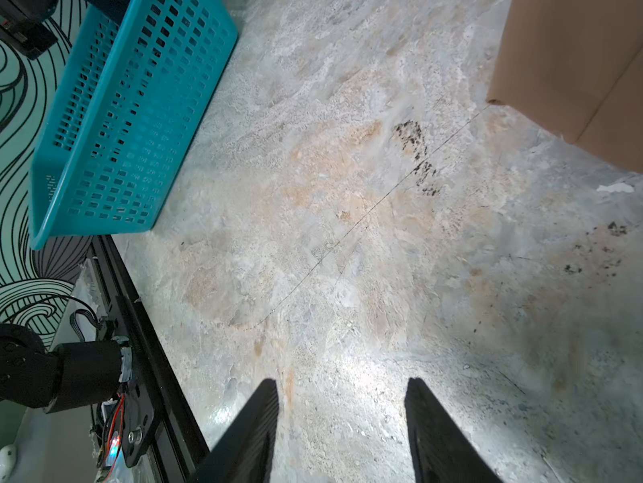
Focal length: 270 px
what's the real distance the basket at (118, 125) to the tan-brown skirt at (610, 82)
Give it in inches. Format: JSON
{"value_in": 15.7}

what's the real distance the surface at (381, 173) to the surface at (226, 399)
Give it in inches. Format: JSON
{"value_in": 8.3}

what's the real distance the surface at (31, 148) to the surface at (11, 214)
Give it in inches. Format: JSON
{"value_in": 4.3}

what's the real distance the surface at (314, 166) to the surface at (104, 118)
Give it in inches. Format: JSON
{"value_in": 9.3}

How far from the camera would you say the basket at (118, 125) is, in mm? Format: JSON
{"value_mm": 299}

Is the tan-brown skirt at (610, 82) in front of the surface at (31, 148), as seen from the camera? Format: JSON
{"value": true}

